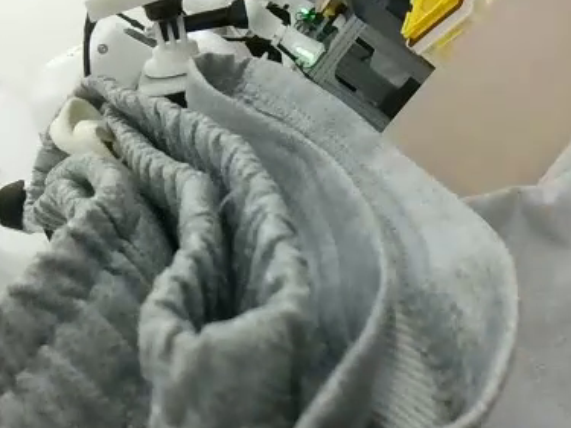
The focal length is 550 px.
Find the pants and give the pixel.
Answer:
[209,367]

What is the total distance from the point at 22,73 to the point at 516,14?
4652 millimetres

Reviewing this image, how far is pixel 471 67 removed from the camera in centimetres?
58.0

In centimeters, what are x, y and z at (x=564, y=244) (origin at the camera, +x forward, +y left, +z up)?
(31.9, -17.7, -1.7)

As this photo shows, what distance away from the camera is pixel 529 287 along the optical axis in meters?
0.328

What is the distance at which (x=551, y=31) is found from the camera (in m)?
0.457

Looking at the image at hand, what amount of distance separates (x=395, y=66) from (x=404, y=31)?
1.402 ft

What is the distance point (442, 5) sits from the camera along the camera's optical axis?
1497 mm

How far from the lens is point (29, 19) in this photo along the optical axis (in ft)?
13.293

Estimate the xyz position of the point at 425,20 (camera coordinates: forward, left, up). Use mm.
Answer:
(1572, -430, 587)

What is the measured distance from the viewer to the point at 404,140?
2.083 ft

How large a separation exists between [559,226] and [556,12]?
0.256m

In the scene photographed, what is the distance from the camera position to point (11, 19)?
4.052 metres

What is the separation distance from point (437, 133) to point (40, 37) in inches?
173.57

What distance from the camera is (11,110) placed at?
4.204 m
